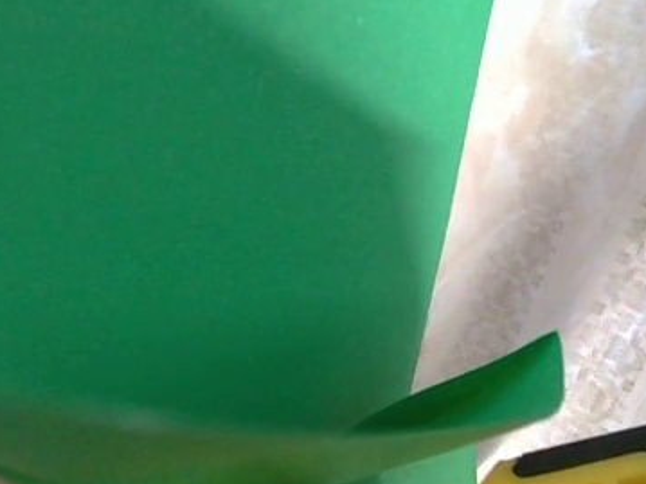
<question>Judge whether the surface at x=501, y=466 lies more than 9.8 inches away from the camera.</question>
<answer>No</answer>
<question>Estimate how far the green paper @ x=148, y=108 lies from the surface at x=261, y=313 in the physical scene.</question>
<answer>roughly 1.0 inches</answer>
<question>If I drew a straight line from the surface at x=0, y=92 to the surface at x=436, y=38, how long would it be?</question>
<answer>roughly 1.8 inches</answer>
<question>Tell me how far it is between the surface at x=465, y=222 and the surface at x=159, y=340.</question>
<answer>Around 2.3 inches, point to point.</answer>
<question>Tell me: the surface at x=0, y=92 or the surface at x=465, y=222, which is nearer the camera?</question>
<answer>The surface at x=0, y=92 is closest.</answer>
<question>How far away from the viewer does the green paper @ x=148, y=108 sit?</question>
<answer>It's 2.0 inches away.</answer>
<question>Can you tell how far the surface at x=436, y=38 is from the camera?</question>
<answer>I'd estimate 2.9 inches.</answer>
